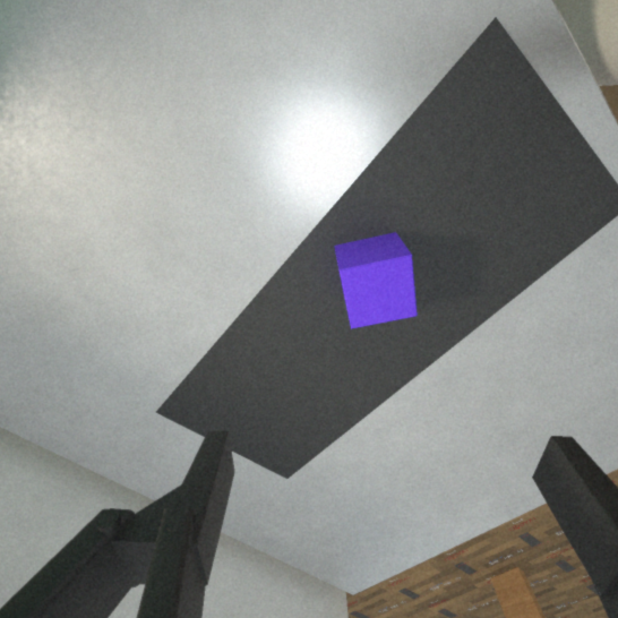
What's the range from the camera to the block at (377, 280)? approx. 31cm
Does point (470, 288) lie farther from the camera than point (362, 397)? no
Compute the depth of point (116, 116) in camera coordinates. approx. 30cm
Give the depth of point (106, 117) relative to the camera. approx. 30cm
What is the depth value of point (474, 50)? approx. 28cm
